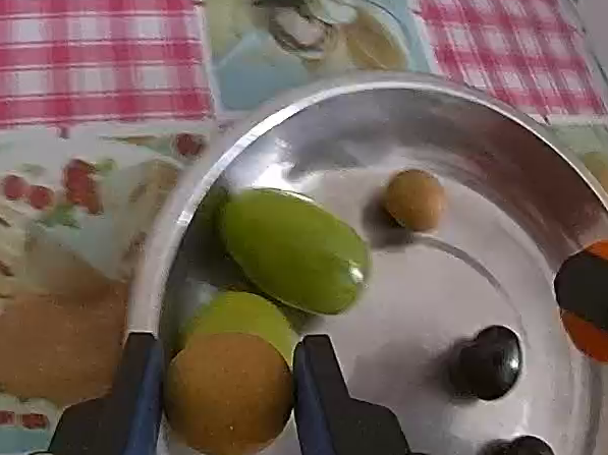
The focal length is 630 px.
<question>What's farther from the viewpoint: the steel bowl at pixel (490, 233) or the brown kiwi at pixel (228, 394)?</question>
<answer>It would be the steel bowl.</answer>
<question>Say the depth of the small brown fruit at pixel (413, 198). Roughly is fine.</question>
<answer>0.23m, roughly.</answer>
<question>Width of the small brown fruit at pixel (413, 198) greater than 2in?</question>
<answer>No</answer>
